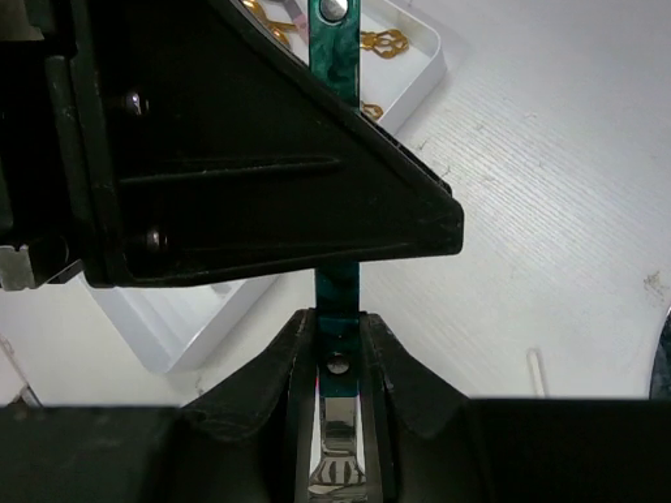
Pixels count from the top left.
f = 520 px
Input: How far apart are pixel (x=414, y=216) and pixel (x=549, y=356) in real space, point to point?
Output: 27.7 centimetres
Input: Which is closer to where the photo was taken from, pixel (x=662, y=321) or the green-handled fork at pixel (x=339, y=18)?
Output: The green-handled fork at pixel (x=339, y=18)
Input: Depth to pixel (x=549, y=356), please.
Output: 35.5 centimetres
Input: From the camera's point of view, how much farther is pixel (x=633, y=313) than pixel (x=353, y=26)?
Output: 22.5 centimetres
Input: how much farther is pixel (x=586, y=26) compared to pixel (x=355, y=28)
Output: 26.4 centimetres
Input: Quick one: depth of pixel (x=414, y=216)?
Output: 12.3 centimetres
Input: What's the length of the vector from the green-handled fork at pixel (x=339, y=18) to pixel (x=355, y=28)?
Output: 0.4 centimetres
